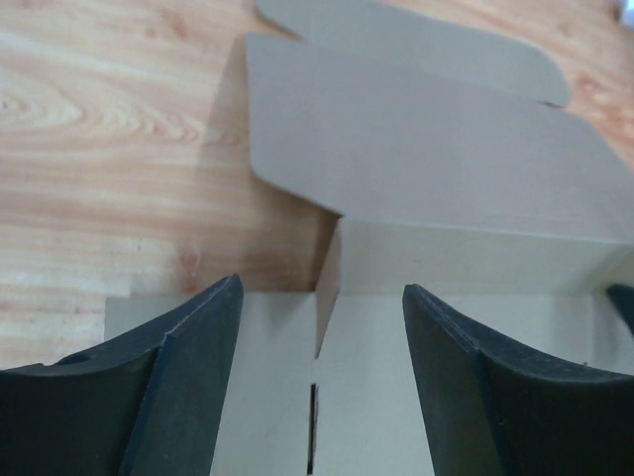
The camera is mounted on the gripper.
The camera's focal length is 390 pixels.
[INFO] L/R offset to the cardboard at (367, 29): Right: 1.3 inches
